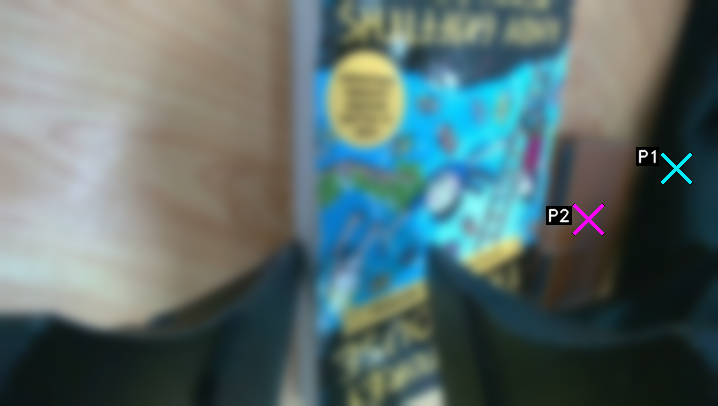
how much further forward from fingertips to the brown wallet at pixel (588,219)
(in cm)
5

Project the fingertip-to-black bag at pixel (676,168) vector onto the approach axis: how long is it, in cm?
8

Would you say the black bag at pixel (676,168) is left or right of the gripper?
right

